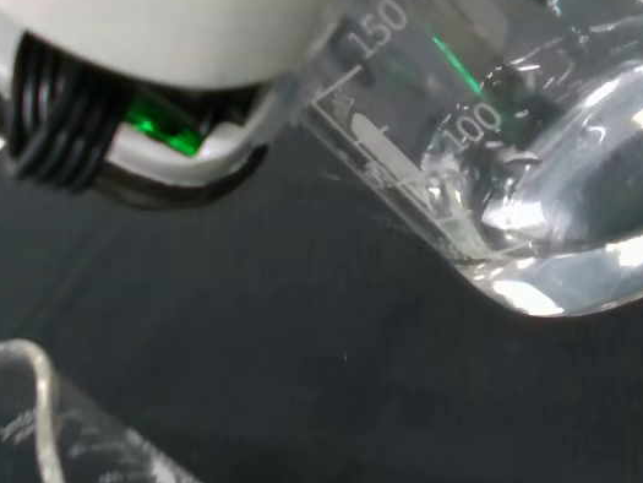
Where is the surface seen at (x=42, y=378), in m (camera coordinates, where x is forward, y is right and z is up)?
(0.179, -0.066, -0.032)

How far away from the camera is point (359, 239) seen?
0.316m

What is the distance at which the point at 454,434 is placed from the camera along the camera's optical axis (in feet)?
0.750

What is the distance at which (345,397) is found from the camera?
26.0 cm

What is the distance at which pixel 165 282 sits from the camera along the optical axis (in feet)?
1.211

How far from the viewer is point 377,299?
0.285m

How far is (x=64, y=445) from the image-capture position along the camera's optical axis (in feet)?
0.568

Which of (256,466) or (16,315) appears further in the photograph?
(16,315)

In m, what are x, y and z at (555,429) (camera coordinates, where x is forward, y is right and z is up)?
(0.213, 0.066, -0.054)

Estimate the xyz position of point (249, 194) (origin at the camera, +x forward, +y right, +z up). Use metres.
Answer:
(0.388, -0.038, 0.025)

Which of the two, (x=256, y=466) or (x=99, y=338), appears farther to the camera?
(x=99, y=338)

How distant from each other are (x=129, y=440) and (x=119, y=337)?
0.552 ft

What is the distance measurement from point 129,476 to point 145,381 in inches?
5.48

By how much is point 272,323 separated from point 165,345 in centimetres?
5.7

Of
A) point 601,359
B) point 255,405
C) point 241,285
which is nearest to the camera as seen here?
point 601,359

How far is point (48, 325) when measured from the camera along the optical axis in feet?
1.306

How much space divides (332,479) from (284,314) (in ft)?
0.275

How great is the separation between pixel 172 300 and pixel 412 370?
0.145m

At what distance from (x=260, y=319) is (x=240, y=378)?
0.095ft

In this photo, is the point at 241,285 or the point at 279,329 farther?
the point at 241,285

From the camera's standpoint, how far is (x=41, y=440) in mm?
169

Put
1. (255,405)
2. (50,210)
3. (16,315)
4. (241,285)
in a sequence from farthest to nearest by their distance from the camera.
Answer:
(50,210) > (16,315) > (241,285) > (255,405)

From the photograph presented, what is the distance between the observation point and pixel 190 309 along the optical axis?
13.52 inches
